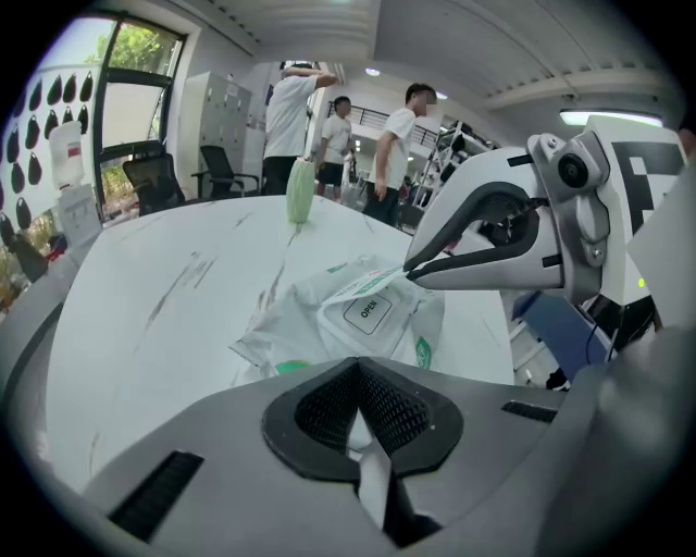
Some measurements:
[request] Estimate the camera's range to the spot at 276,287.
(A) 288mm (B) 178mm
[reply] (B) 178mm
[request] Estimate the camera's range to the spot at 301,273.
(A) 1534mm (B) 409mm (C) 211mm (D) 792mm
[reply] (C) 211mm
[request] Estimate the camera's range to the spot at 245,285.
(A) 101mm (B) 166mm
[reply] (B) 166mm
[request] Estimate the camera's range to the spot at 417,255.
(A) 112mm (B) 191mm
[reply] (A) 112mm
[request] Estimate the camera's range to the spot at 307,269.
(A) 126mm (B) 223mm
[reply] (B) 223mm
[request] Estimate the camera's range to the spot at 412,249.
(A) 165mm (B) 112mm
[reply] (B) 112mm
